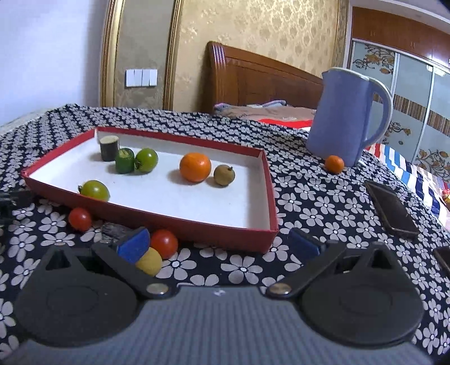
Q1. Does the yellow-brown round fruit at (224, 173) stretch wider than 65 mm?
Options: Yes | No
A1. No

Q2. Grasp planning: width of the small orange at (194, 164)?
Options: 42 mm | 30 mm
A2. 42 mm

Q3. the small orange at (194, 164) or the yellow fruit at (150, 262) nearer to camera
Options: the yellow fruit | the small orange
A3. the yellow fruit

Q4. What's the depth of the yellow-brown round fruit at (224, 173) in this frame?
Options: 184 mm | 419 mm | 277 mm | 121 mm
A4. 277 mm

Q5. Could you estimate how far the blue jug at (338, 132) is from the camera?
Options: 428 mm | 224 mm
A5. 428 mm

